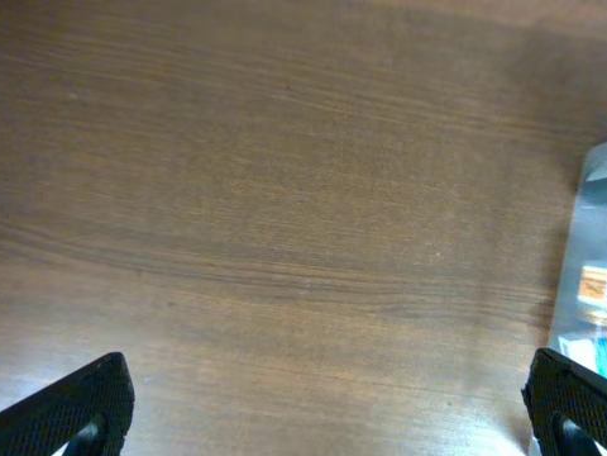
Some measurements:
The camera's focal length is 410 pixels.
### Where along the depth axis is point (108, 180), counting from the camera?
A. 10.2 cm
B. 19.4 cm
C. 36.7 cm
C

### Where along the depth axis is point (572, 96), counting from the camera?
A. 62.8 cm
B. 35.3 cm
B

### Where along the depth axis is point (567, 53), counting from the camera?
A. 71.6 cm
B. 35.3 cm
B

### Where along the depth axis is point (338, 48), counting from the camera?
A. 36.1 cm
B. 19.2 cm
A

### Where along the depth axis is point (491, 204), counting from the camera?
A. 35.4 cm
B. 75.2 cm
A

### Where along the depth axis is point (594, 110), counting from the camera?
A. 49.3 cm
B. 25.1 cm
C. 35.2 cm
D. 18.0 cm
C

